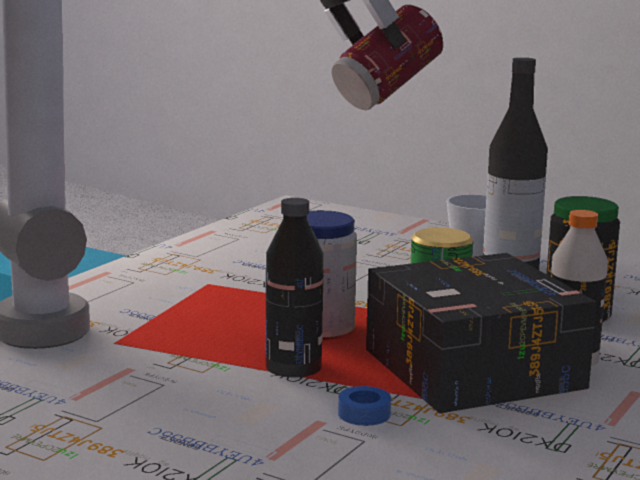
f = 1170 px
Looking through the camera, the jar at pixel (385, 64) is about 1.5 m away.
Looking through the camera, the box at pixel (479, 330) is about 1.2 m away.
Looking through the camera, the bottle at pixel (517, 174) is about 1.5 m away.
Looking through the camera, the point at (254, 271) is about 1.6 m away.
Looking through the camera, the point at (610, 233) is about 1.4 m away.
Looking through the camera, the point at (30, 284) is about 1.3 m away.
